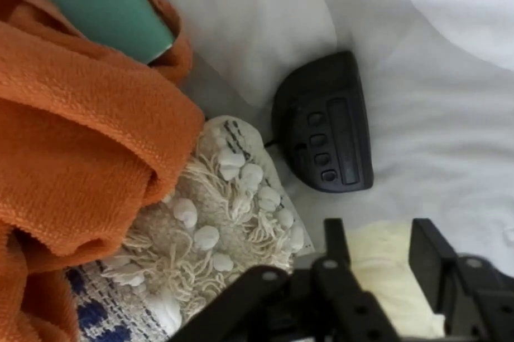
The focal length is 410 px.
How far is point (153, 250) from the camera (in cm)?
23.1
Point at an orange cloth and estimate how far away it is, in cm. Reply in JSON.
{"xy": [31, 157], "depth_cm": 17.7}
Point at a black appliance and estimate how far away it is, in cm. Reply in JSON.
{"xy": [326, 123], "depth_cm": 26.8}
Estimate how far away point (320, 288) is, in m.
0.11
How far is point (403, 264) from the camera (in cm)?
40.1
